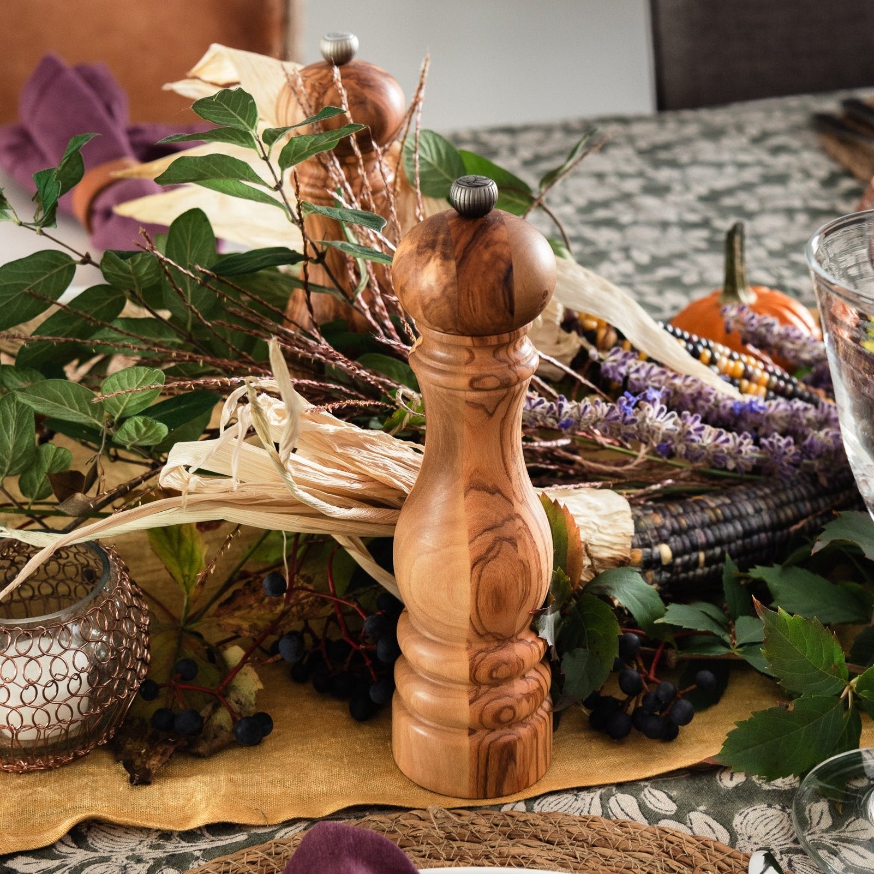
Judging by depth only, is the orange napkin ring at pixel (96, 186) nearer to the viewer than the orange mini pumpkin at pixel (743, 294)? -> No.
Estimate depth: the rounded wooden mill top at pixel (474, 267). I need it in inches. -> 20.0 in.
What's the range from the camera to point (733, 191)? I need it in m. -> 1.107 m.
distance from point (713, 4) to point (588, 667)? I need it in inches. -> 33.7 in.
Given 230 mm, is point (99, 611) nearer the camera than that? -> No.
